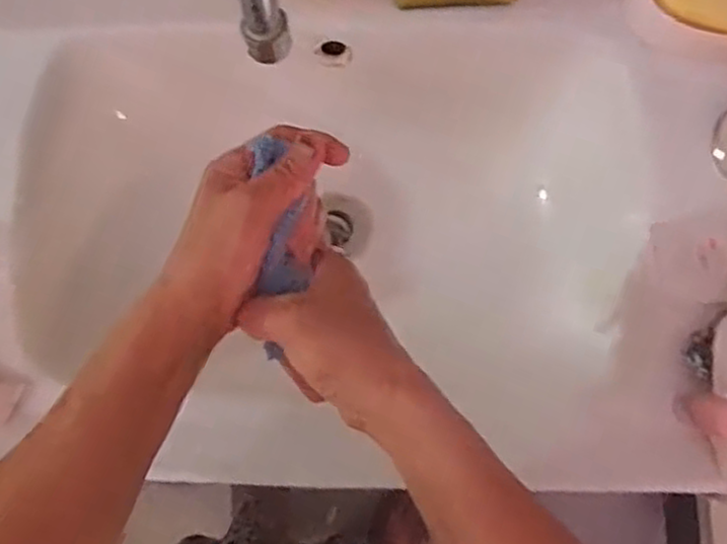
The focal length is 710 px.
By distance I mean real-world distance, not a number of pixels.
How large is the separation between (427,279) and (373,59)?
19.6 cm

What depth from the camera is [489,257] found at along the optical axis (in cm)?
61.2

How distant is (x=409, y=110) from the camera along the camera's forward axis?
610mm

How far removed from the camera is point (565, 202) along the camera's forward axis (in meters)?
0.582

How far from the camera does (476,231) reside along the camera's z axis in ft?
2.030

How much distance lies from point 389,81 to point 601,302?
0.817ft

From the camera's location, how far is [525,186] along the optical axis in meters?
0.600

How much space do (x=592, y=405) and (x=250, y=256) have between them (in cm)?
29.4

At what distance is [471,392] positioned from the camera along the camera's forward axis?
590 mm

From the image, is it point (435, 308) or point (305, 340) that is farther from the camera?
point (435, 308)

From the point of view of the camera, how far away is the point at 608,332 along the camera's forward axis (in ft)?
1.789

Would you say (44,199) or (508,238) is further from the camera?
(508,238)

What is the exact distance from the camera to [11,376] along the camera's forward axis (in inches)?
19.47

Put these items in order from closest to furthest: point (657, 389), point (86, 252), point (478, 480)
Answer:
point (478, 480), point (657, 389), point (86, 252)

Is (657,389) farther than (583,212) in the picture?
No

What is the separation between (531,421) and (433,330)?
111 mm

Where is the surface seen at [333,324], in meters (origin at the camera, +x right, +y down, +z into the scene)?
(-0.016, 0.028, 0.386)

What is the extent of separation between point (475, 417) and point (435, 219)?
172 mm

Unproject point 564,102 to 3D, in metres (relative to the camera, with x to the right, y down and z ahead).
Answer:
(0.163, -0.138, 0.575)

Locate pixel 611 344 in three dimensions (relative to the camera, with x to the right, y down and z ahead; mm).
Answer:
(185, 53, 541)

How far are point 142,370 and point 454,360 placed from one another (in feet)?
0.996

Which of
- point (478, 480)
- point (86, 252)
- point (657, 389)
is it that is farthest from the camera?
point (86, 252)

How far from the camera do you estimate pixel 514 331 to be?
590mm
